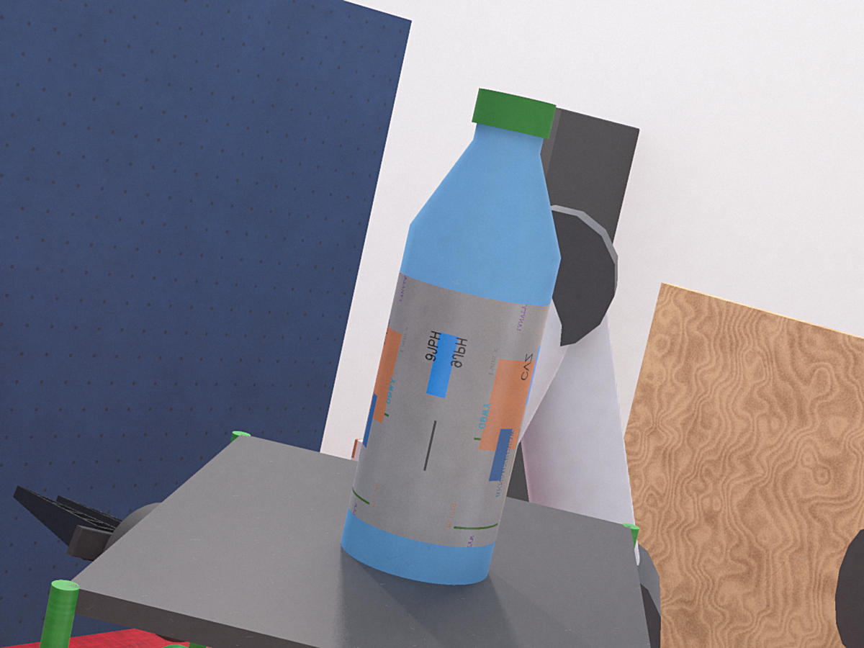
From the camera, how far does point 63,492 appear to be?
1.499 metres

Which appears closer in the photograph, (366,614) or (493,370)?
(366,614)

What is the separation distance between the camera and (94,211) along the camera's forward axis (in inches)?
56.75

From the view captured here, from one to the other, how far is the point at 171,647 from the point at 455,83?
3.401 metres

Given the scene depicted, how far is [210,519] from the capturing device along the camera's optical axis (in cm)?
57.0

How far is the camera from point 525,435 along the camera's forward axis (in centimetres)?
94.7

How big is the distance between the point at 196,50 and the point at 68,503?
611mm

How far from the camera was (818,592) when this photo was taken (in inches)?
61.57

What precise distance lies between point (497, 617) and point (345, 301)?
1217 mm

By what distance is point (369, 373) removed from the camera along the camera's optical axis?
4.512m

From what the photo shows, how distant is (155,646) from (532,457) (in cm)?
42.1

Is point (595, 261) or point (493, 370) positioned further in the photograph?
point (595, 261)

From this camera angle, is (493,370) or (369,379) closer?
(493,370)

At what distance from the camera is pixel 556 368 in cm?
91.3

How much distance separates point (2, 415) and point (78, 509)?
44.6 centimetres

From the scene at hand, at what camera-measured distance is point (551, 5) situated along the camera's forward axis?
165.20 inches

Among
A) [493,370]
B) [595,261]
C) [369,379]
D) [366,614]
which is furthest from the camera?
[369,379]

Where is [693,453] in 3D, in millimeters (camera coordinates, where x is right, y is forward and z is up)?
(295, 1670, -146)

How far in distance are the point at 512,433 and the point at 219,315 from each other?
42.12 inches

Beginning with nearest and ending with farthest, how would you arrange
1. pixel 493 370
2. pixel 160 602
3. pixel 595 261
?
1. pixel 160 602
2. pixel 493 370
3. pixel 595 261

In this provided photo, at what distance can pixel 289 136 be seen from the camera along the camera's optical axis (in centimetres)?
160.3

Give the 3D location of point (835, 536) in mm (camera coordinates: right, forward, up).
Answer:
(425, 1554, -224)

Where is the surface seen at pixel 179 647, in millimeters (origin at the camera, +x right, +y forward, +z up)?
(-188, 1099, -241)
